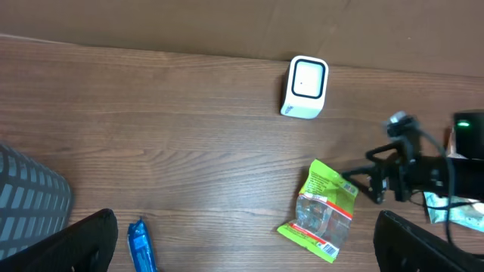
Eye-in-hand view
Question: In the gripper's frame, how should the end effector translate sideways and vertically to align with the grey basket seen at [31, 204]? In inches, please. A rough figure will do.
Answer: Move the gripper 11in to the left and 6in down.

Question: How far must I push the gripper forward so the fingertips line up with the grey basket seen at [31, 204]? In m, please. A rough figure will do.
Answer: Still 0.18m.

